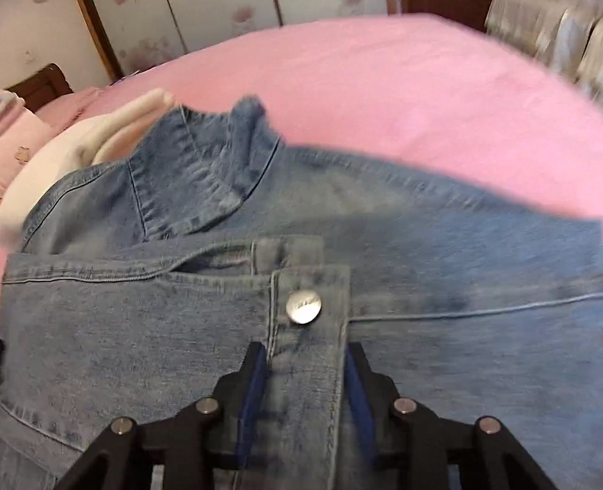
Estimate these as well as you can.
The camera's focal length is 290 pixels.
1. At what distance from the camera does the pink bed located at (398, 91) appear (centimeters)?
The depth is 31.7 centimeters.
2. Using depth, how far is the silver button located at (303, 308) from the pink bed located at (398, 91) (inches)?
It comes to 12.3 inches.
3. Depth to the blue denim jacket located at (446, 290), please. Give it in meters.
Looks like 0.141 meters.
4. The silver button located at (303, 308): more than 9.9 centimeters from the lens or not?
yes
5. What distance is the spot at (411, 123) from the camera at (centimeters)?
The spot at (411, 123) sits about 25.9 centimeters away.
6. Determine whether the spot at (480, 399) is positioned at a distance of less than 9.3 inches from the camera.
yes
